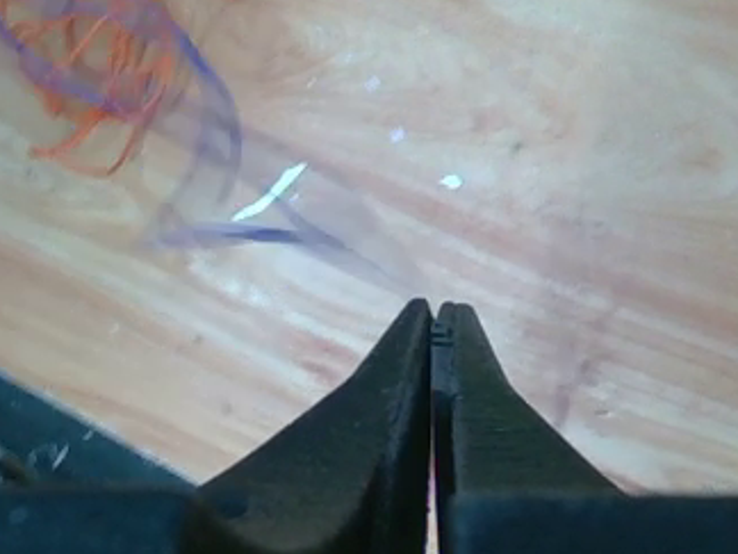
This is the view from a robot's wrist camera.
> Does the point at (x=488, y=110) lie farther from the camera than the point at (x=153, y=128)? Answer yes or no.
No.
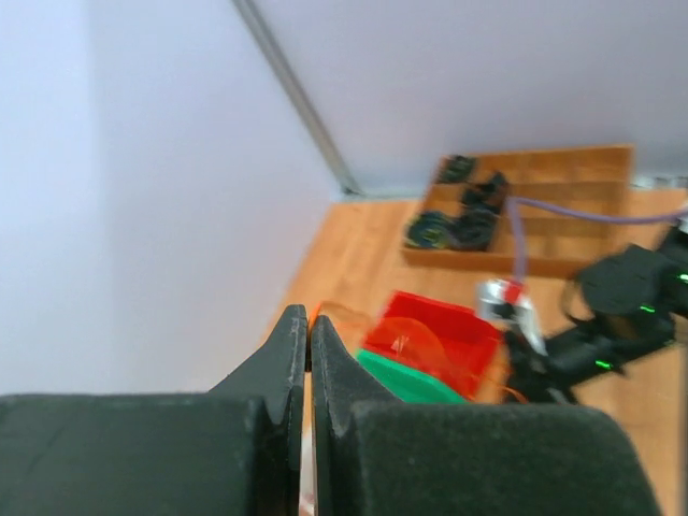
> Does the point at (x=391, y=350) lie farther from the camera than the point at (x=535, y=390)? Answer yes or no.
Yes.
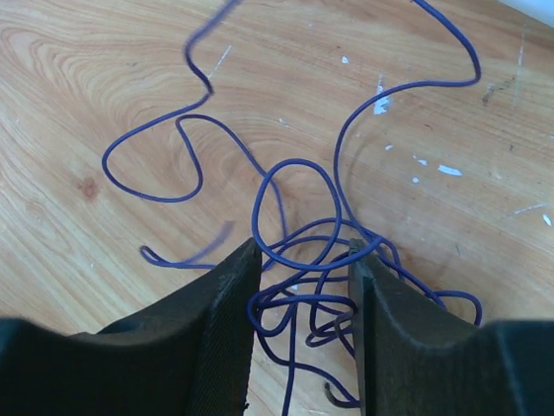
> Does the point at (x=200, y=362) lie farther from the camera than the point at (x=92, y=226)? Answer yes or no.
No.
